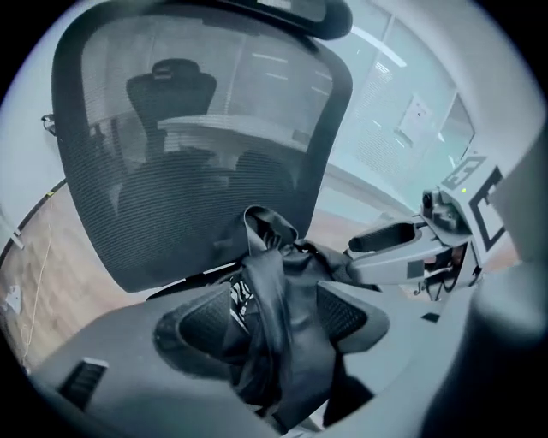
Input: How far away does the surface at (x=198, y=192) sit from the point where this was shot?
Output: approximately 6.9 inches
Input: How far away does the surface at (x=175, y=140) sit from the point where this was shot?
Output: approximately 5.0 inches
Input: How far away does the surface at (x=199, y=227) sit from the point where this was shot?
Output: approximately 7.7 inches
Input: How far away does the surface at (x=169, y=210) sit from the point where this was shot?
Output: approximately 6.2 inches
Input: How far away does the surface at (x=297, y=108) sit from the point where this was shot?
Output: approximately 7.7 inches
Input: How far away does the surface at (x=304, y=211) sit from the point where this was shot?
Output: approximately 12.7 inches
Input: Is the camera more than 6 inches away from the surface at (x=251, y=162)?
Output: yes
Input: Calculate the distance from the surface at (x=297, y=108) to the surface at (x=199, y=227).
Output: approximately 11.0 inches
